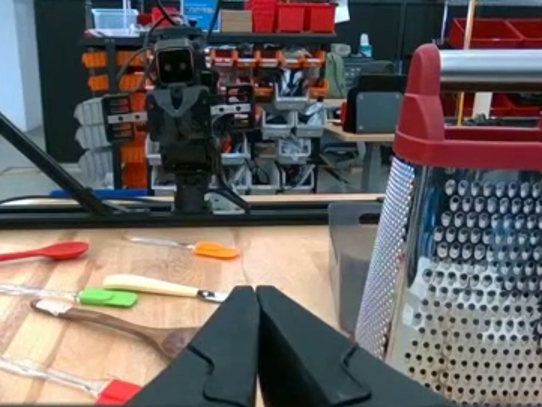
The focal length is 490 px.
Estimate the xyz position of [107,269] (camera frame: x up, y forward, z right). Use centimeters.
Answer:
(-8.3, 58.6, -20.6)

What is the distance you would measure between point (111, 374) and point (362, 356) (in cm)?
36.5

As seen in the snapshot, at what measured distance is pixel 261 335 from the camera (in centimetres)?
8.5

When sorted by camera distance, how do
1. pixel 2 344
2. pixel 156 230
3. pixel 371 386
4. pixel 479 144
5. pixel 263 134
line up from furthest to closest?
pixel 263 134
pixel 156 230
pixel 2 344
pixel 479 144
pixel 371 386

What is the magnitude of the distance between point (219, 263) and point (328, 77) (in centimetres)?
203.8

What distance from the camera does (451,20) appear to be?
496.9 cm

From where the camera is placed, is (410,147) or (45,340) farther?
(45,340)

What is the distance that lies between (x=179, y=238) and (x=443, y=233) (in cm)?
45.9

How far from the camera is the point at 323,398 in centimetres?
6.1

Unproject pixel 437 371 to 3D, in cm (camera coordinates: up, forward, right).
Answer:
(-11.2, 33.4, 10.9)

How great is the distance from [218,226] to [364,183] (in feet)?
7.076

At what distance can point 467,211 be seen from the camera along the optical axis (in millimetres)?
316

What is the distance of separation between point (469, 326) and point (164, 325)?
273mm

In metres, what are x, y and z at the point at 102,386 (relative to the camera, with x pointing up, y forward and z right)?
(-0.146, 0.368, -0.134)

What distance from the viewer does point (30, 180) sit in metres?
3.536

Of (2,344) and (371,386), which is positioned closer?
(371,386)

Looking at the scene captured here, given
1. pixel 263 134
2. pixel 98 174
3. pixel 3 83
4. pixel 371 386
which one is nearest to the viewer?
pixel 371 386

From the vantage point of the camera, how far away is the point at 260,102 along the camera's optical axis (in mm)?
2340

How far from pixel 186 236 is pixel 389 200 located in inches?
16.75

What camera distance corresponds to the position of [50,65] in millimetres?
3932

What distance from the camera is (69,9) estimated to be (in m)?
3.818

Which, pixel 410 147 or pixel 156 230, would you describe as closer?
pixel 410 147

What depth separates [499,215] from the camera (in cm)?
31.9
